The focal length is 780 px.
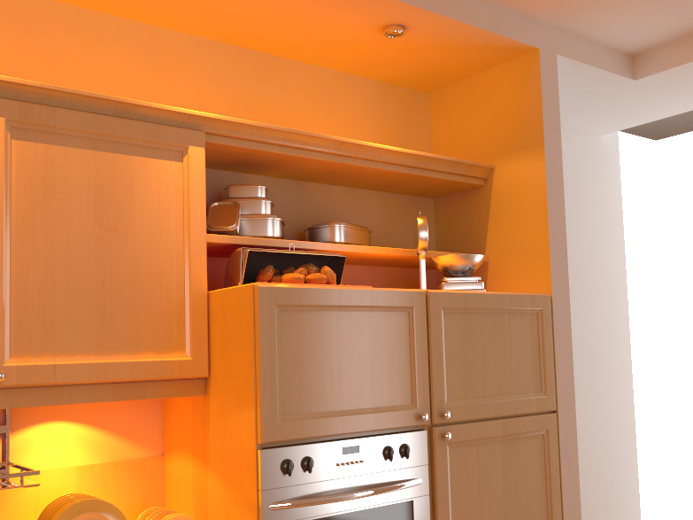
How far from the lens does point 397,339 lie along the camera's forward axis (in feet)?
7.65

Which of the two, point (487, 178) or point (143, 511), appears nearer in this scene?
point (143, 511)

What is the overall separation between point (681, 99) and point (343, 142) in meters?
1.79

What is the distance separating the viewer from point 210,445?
2.23 meters

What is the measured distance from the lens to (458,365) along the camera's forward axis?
2.47m

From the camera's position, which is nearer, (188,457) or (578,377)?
(188,457)

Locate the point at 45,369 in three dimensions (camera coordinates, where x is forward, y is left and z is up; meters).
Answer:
(1.99, 0.75, -0.27)

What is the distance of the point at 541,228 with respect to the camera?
2823 mm

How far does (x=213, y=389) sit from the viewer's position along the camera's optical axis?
2.23 meters

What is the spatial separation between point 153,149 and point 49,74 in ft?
1.52

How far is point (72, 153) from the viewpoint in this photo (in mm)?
2101

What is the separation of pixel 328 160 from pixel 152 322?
822 mm

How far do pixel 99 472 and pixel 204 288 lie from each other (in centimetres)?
65

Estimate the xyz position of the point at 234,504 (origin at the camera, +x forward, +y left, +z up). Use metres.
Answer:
(2.10, 0.30, -0.66)

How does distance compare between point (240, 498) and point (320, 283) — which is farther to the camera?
point (320, 283)

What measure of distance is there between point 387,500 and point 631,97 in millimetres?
2186

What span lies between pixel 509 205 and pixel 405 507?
1.24m

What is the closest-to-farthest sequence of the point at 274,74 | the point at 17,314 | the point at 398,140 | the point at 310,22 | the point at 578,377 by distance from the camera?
the point at 17,314 → the point at 310,22 → the point at 274,74 → the point at 398,140 → the point at 578,377

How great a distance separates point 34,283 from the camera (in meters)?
2.01

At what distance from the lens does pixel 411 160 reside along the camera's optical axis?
2812 millimetres

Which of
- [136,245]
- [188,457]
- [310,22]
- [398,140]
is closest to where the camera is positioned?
[136,245]

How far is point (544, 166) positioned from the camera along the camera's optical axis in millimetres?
2825

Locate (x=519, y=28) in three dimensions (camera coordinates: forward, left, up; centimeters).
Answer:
(282, -62, 83)
